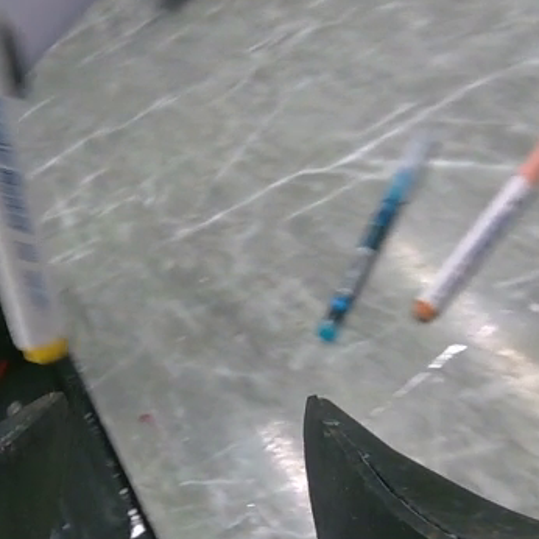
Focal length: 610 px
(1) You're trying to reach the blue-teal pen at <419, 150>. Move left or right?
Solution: right
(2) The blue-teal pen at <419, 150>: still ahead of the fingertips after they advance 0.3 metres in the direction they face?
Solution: no
